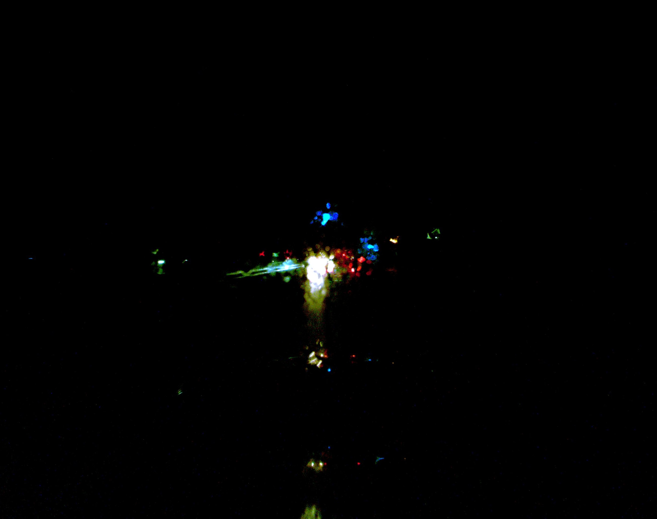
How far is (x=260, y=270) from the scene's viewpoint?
46027 mm

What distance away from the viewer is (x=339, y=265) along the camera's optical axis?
12.6 metres

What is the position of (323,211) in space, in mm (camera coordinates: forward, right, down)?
(22860, -907, -4278)

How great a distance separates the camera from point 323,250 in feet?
41.3

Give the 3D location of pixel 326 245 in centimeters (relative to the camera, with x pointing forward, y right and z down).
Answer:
(1270, -32, -64)

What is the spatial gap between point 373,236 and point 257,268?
29.4 m

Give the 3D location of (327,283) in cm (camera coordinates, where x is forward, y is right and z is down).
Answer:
(1265, -29, 127)

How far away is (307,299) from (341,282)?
354 cm

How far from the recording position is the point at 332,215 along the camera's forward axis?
2313cm

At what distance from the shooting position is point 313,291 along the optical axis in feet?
36.6

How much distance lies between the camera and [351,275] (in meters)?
12.6

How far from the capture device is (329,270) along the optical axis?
12616mm

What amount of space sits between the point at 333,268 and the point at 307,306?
4791 millimetres

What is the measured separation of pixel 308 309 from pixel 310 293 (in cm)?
330

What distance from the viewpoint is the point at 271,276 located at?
46499 mm

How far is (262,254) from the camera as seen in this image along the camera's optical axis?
4623 centimetres
